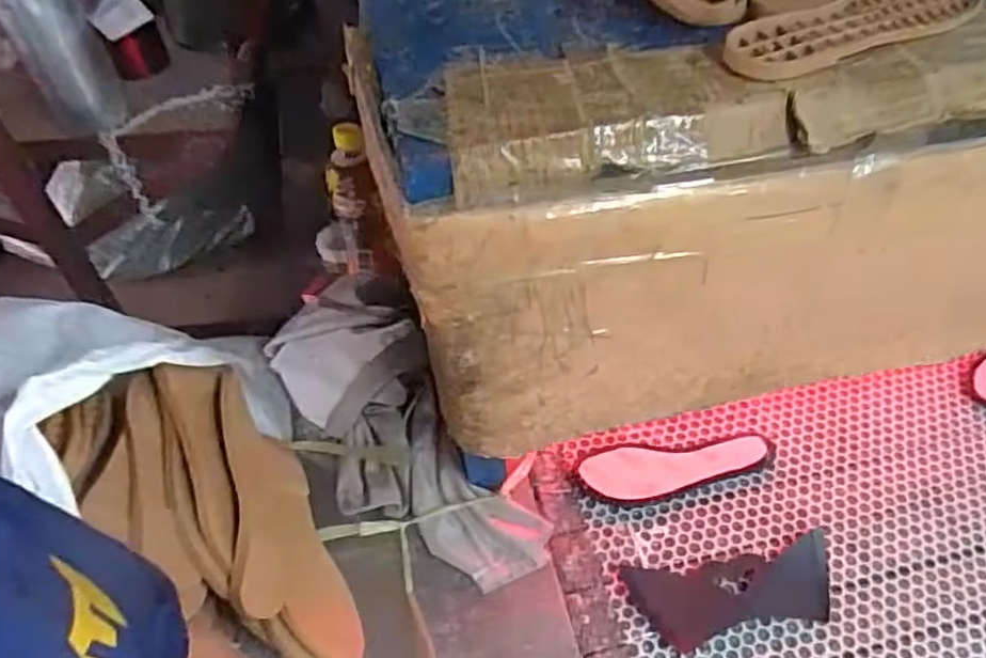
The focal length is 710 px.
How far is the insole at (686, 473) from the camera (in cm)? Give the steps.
Edges: (577, 477), (771, 459)
Actual size ≈ 22.1 cm
Apparent size = √((771 − 577)² + (477 − 459)²) = 195 px
Depth = focal length × actual size ÷ apparent size = 710 × 22.1 ÷ 195 = 80.5 cm
